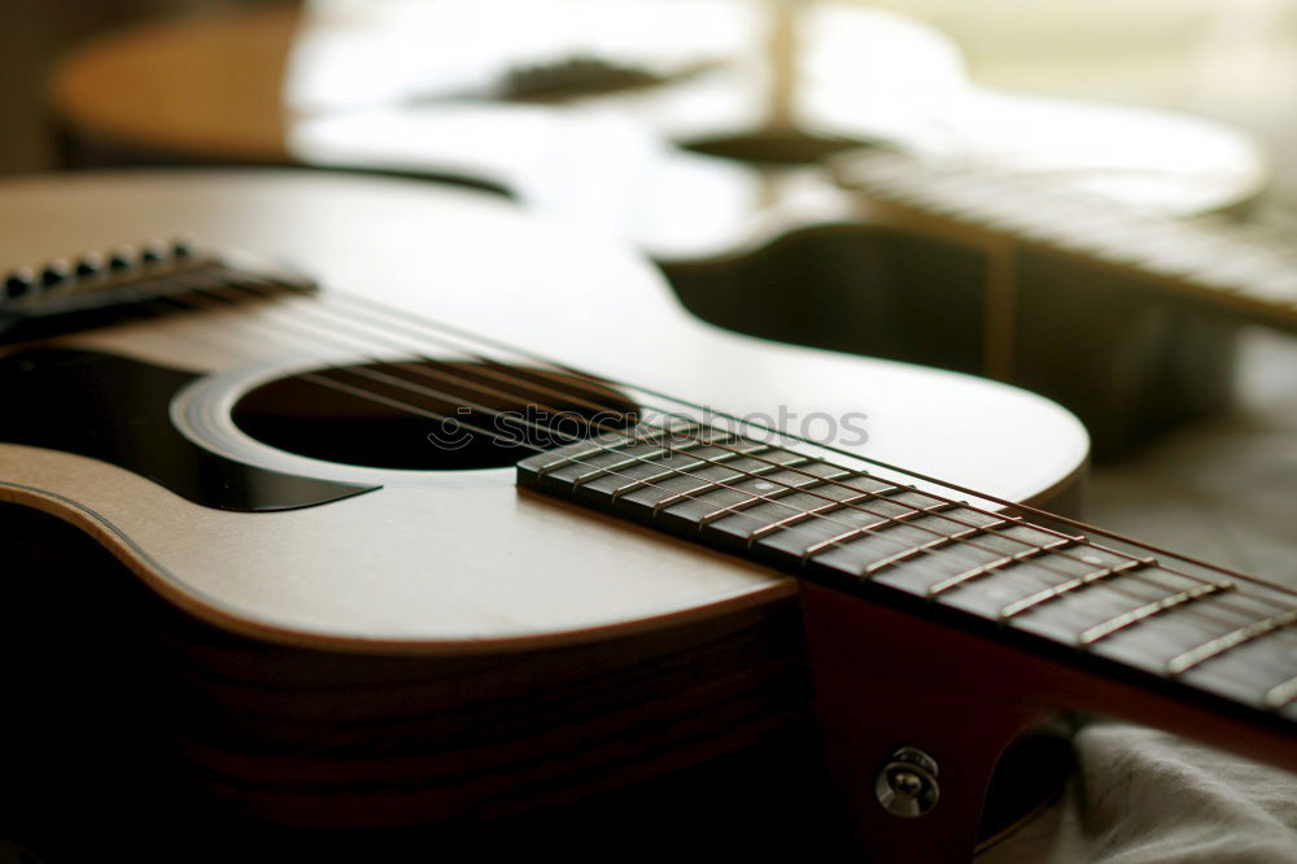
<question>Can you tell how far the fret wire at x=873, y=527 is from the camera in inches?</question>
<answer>Depth: 19.5 inches.</answer>
